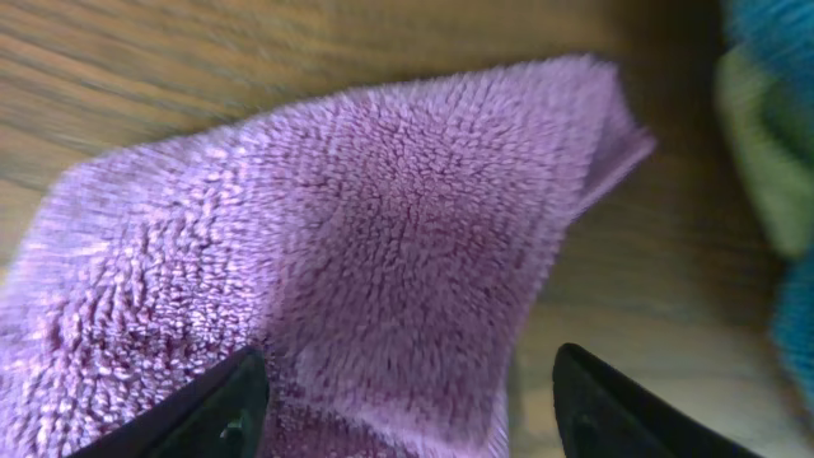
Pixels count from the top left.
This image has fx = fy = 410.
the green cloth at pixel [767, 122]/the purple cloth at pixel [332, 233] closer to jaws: The purple cloth
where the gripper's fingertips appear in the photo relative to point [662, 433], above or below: Above
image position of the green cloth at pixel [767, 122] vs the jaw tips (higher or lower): Higher
